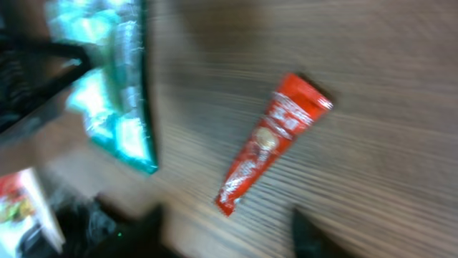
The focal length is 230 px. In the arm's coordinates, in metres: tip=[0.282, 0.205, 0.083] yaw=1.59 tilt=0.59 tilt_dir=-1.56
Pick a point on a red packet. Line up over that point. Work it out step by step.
Red packet: at (298, 106)
Spot straight below the gripper: (300, 133)
Gap right in the image ≈ -0.004 m
Gap up in the image ≈ 0.020 m
Image right, in the arm's axes = (cos(yaw), sin(yaw)) = (cos(1.59), sin(1.59)) = (-0.019, 1.000)
Image up, in the arm's axes = (-sin(yaw), cos(yaw)) = (-1.000, -0.019)
Move = gap right × image right + gap up × image up = -0.004 × (-0.019, 1.000) + 0.020 × (-1.000, -0.019) = (-0.020, -0.004) m
Goal = tip + move = (0.282, 0.205) + (-0.020, -0.004) = (0.262, 0.201) m
Distance to move = √((-0.020)² + (-0.004)²) = 0.02040 m
Lined up before the move (within 0.02 m)? 0.02040 ≥ 0.02, so no
